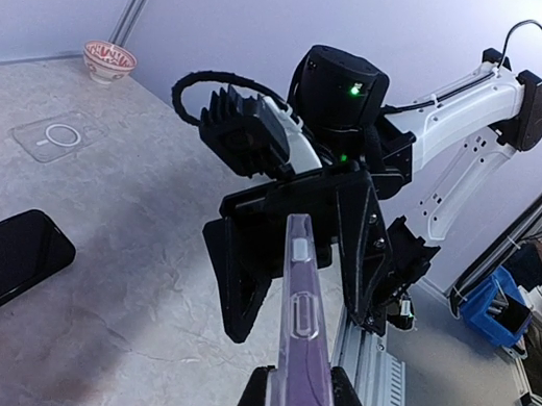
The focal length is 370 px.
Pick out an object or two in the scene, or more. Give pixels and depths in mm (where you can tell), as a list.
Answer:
- table (146, 303): 354 mm
- clear phone case (300, 303)
- bowl (108, 58)

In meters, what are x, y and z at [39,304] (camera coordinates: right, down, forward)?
(-0.209, 0.091, 0.277)

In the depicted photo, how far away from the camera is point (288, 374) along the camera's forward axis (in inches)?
2.88

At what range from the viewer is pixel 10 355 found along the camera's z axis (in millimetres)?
227

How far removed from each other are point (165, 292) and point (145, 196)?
158 millimetres

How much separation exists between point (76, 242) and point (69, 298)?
0.07 metres

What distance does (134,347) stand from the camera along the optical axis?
1.009 ft

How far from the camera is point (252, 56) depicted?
2.421 ft

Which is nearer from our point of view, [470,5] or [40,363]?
[40,363]

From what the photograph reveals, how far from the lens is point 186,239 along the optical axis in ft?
1.53

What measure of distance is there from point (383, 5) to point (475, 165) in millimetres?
378

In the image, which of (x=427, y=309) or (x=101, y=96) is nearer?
(x=101, y=96)

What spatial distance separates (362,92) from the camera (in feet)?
0.86

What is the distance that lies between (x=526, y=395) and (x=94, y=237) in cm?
86.2

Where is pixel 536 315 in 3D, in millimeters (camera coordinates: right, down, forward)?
(981, 428, 1078)

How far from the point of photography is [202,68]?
77.8cm

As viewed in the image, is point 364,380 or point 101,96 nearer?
point 364,380

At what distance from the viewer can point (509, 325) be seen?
0.71 meters
